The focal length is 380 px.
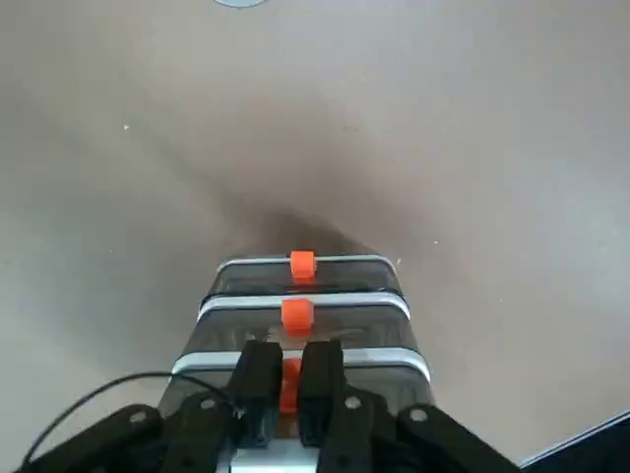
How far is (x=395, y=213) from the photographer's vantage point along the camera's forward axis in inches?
10.34

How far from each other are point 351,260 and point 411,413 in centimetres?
17.4

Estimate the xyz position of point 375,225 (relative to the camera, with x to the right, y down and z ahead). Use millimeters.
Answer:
(40, -11, 267)

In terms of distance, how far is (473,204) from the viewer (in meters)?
0.258

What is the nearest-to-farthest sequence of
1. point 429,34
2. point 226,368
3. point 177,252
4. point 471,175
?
point 226,368, point 429,34, point 471,175, point 177,252

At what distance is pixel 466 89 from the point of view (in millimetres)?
226

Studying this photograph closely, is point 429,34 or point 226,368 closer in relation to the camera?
point 226,368

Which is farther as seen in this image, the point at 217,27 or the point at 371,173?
the point at 371,173

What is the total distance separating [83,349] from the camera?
0.320 meters

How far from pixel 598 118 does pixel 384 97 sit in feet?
0.436

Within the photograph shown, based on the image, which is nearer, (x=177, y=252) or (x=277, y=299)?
(x=277, y=299)

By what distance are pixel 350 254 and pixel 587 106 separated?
0.174 m

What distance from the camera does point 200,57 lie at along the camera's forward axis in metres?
0.222

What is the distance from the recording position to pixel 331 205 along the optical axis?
26.1 centimetres

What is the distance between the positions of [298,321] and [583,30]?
22.7cm

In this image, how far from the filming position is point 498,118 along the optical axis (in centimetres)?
23.3

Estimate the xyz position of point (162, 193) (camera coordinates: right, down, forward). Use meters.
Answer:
(-0.106, -0.032, 0.259)

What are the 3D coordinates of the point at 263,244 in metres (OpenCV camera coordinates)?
(-0.039, 0.003, 0.275)

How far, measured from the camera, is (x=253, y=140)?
0.243m

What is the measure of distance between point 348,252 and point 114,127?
0.175 m

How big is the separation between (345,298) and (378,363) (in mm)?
51

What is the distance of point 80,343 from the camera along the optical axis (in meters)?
0.317

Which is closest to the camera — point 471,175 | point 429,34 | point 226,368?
point 226,368
